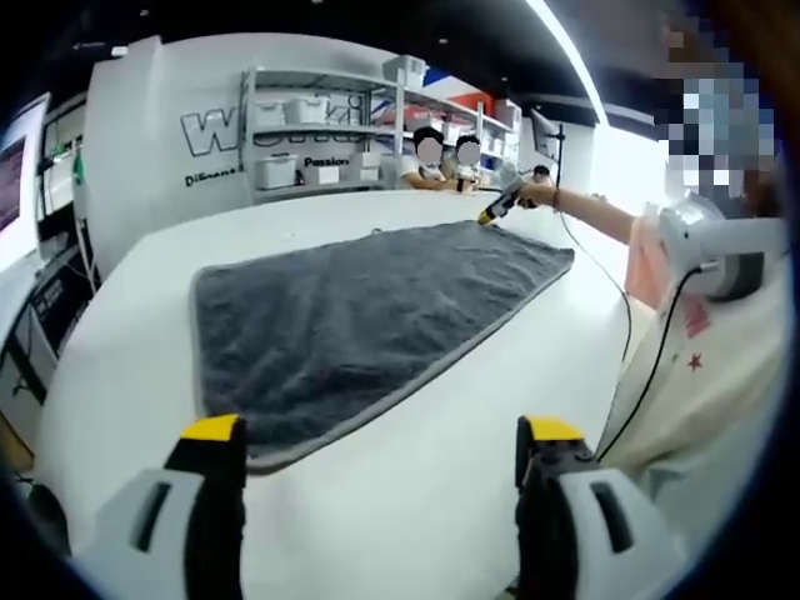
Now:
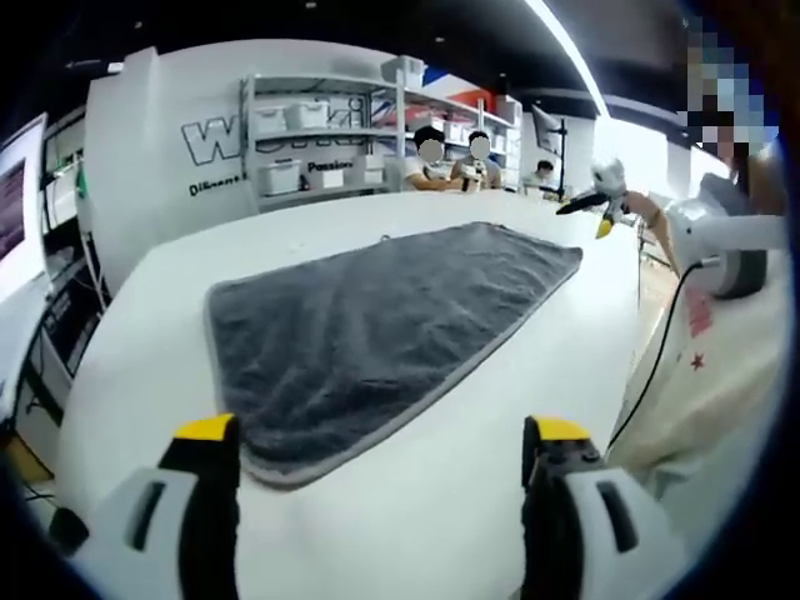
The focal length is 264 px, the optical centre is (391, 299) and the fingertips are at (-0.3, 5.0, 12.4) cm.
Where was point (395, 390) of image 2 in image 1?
[375, 377]
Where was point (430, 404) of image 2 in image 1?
[412, 392]
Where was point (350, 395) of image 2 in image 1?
[328, 380]
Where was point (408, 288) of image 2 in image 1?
[395, 278]
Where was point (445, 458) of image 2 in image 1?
[425, 449]
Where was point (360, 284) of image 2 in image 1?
[347, 273]
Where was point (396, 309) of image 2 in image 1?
[382, 298]
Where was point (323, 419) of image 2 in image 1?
[299, 402]
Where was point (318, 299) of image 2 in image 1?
[303, 286]
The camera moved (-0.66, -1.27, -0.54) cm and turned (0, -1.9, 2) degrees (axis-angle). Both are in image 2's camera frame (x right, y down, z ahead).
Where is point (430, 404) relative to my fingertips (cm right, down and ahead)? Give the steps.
Same point in image 1: (412, 392)
Lens distortion: too large to triangulate
Depth ~ 19.5 cm
Right of the camera ~ 3.1 cm
Down from the camera ~ 8.3 cm
Offset = (right, down, depth) - fingertips = (3.1, 8.3, 19.5) - (-0.3, 5.0, 12.4) = (3.4, 3.3, 7.1) cm
Between the fingers? no
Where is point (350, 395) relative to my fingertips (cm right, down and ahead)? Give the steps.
Same point in image 1: (328, 380)
Lens distortion: too large to triangulate
Depth ~ 19.1 cm
Right of the camera ~ -3.2 cm
Down from the camera ~ 7.3 cm
Offset = (right, down, depth) - fingertips = (-3.2, 7.3, 19.1) - (-0.3, 5.0, 12.4) = (-2.9, 2.3, 6.7) cm
Between the fingers? no
